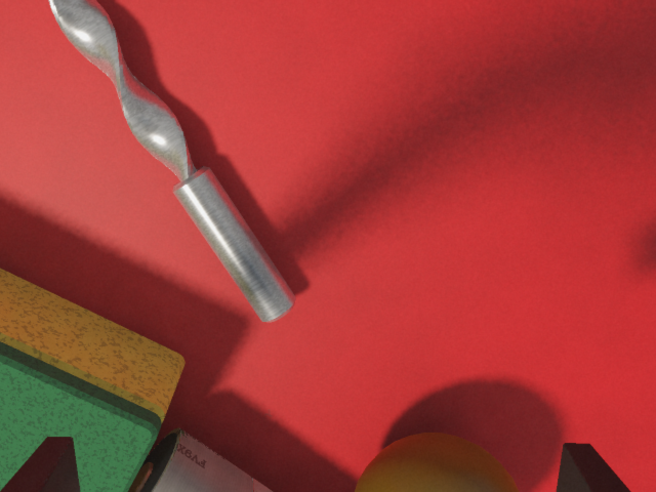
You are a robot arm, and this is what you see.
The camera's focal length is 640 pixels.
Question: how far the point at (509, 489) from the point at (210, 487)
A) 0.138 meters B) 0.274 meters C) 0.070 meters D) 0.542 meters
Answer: C) 0.070 meters

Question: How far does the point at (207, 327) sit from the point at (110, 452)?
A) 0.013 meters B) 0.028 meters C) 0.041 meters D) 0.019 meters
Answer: C) 0.041 meters

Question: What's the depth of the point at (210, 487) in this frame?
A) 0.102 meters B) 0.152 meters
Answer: B) 0.152 meters

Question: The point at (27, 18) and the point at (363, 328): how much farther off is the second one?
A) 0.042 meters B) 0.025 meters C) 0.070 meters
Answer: B) 0.025 meters

